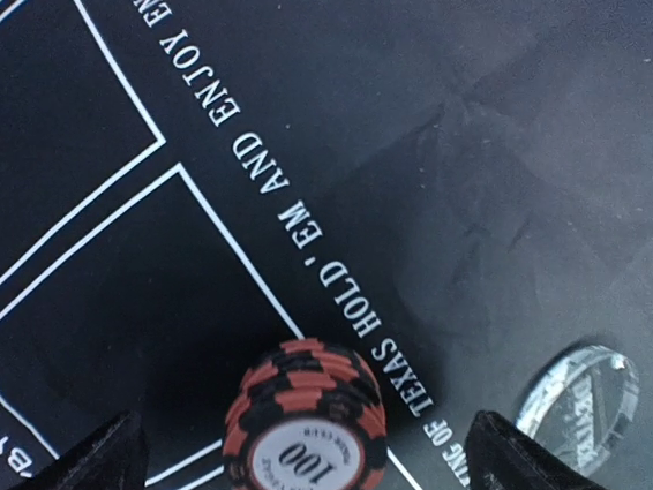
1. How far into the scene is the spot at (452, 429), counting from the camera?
~11.2 centimetres
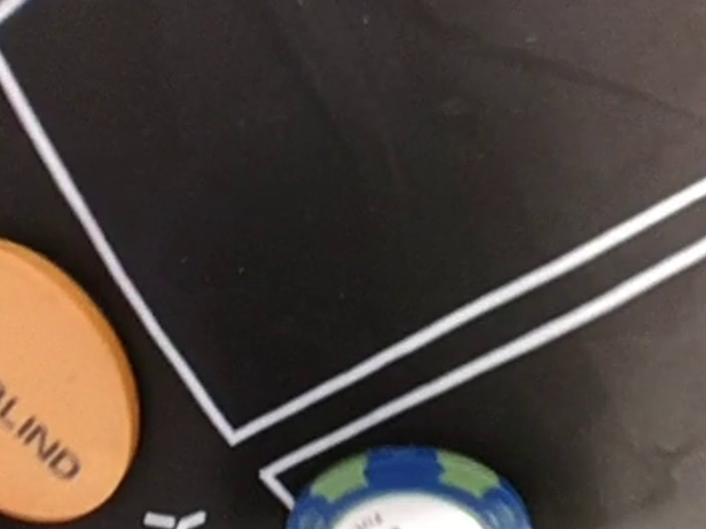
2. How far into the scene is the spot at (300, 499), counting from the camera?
~10.1 centimetres
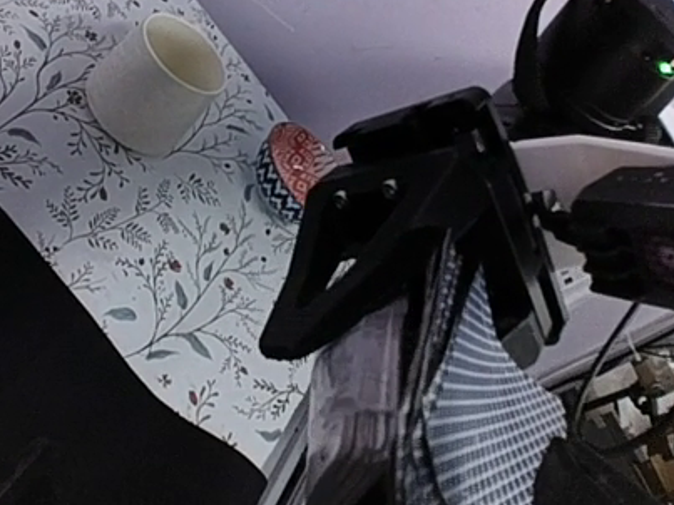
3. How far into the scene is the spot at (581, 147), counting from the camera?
~17.0 centimetres
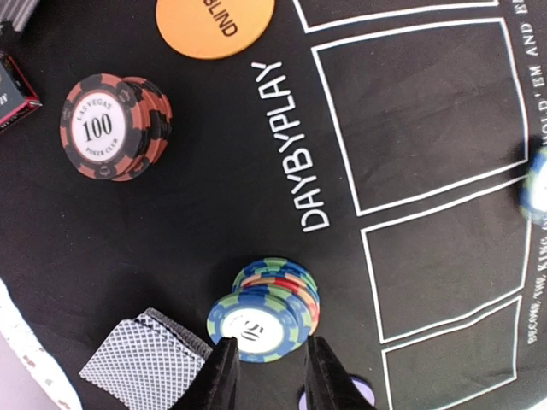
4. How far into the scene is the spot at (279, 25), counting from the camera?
~9.9 centimetres
